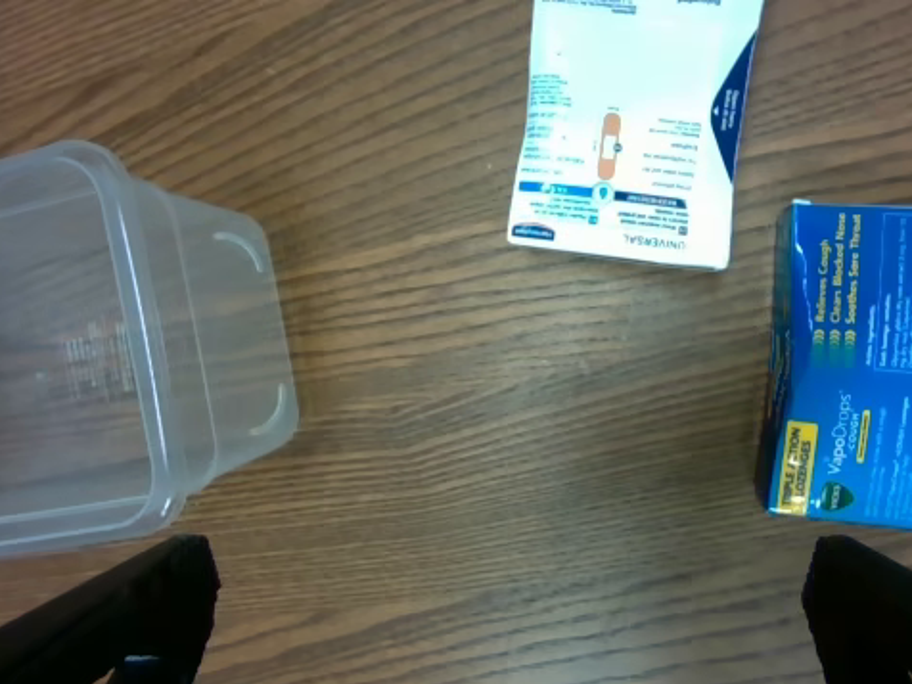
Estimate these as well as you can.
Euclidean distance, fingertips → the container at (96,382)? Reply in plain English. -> The distance from the fingertips to the container at (96,382) is 314 millimeters.
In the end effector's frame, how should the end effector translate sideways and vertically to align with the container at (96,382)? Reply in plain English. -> The in-plane displacement from the gripper axis to the container at (96,382) amounts to 215 millimeters to the left and 83 millimeters down.
